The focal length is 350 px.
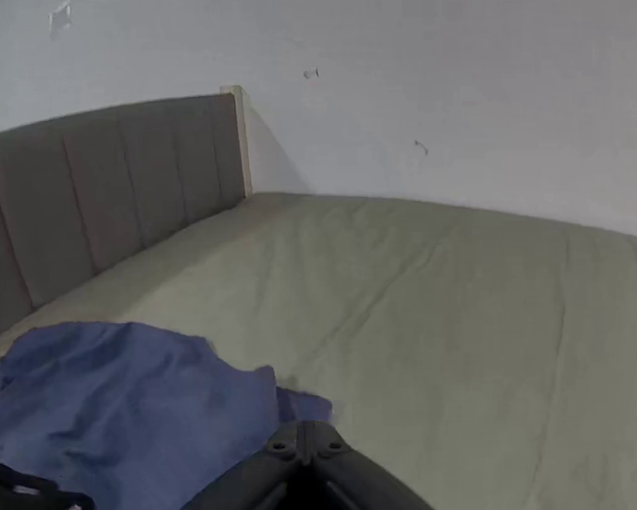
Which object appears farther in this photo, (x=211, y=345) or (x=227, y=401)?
(x=211, y=345)

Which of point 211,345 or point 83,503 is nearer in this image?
point 83,503

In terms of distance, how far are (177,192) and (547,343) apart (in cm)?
87.7

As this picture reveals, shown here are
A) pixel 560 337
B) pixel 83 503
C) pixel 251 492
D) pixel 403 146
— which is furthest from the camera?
pixel 403 146

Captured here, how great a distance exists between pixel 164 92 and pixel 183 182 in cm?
60.9

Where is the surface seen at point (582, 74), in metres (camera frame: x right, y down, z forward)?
(0.704, -0.493, 0.701)

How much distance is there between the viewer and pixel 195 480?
25.9 cm

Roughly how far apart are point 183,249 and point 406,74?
29.71 inches

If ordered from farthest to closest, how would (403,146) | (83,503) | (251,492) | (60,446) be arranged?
(403,146) > (60,446) > (83,503) > (251,492)

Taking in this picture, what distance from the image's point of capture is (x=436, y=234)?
76.7 centimetres

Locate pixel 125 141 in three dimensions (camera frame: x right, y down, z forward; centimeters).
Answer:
(-43.3, -26.6, 70.3)

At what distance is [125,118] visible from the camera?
694mm

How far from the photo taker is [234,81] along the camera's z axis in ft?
3.631

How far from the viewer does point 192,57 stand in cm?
112.1

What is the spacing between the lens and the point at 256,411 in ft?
1.110

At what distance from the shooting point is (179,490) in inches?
9.79

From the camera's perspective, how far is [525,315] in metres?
0.469

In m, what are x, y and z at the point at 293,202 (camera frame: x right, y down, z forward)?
(-0.075, -0.159, 1.061)

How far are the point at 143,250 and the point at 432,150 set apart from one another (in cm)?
82.1

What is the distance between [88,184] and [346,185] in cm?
74.5

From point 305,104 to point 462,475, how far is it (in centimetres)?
105.0

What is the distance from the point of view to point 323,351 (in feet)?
1.399

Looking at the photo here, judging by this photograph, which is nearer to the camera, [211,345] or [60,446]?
[60,446]
